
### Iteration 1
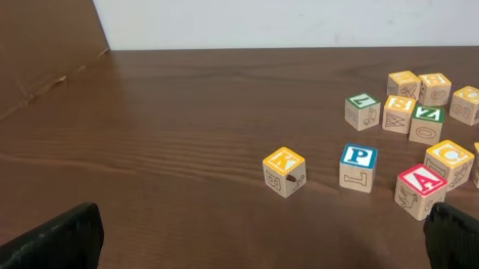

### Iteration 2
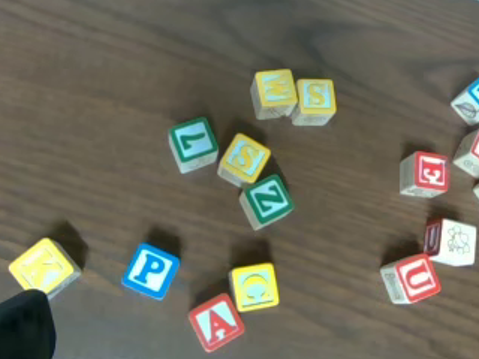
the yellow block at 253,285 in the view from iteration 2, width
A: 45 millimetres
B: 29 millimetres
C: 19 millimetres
B
